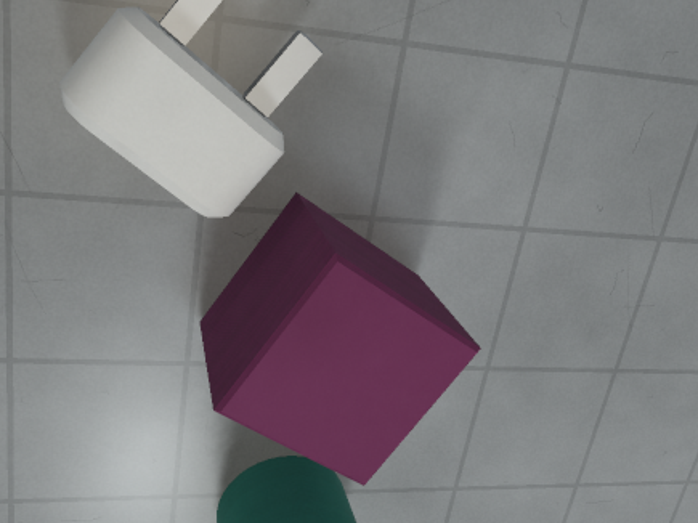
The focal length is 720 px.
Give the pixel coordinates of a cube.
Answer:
(329, 344)

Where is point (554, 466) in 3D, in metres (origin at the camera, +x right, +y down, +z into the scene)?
(0.064, 0.064, 0.230)

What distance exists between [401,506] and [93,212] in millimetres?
128

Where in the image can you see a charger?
[183,100]

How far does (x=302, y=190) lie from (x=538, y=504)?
13.5 centimetres

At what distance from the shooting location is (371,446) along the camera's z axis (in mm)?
156

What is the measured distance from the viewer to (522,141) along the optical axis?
183mm

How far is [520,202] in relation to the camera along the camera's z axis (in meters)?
0.189

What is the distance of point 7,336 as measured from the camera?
167 mm

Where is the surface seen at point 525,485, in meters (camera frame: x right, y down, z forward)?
(0.055, 0.071, 0.230)

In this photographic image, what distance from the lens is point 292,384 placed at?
0.474ft

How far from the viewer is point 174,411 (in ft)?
0.613

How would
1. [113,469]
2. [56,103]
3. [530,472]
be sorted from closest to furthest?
1. [56,103]
2. [113,469]
3. [530,472]

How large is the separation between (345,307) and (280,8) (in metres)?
0.067

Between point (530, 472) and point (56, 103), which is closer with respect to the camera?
point (56, 103)

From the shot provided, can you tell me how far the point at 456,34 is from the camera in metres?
0.167

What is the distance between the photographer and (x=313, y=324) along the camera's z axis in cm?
14.0

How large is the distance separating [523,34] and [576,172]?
0.131 ft
